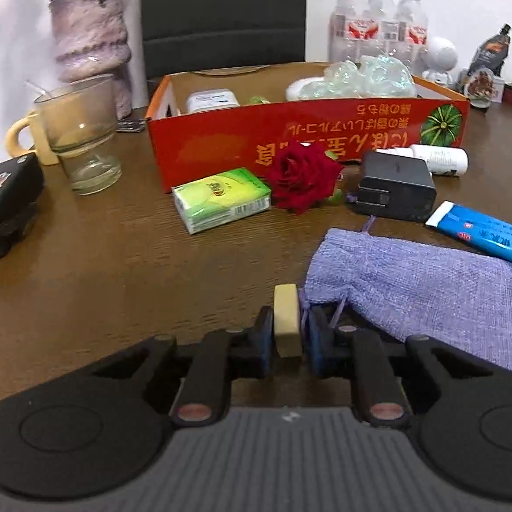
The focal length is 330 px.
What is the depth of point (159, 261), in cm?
20.7
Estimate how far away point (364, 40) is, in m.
0.526
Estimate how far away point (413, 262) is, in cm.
19.2
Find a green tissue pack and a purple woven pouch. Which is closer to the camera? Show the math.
Green tissue pack: pixel (222, 199), depth: about 23.1 cm
Purple woven pouch: pixel (419, 289), depth: about 17.8 cm
Compare the depths: 17.8 < 23.1
Answer: purple woven pouch
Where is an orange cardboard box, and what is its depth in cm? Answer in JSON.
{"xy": [224, 147], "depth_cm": 26.2}
